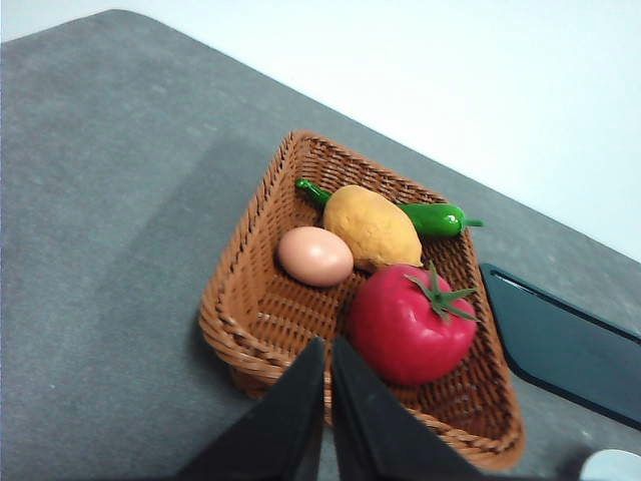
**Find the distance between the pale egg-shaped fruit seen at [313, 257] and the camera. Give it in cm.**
32.7 cm

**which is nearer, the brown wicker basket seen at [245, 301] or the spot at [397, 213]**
the brown wicker basket seen at [245, 301]

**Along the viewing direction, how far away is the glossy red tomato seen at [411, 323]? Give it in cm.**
27.4 cm

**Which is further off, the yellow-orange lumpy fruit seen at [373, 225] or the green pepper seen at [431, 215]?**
the green pepper

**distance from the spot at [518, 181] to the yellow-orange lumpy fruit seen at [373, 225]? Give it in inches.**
21.0 in

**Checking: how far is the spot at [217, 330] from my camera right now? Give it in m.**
0.215 m

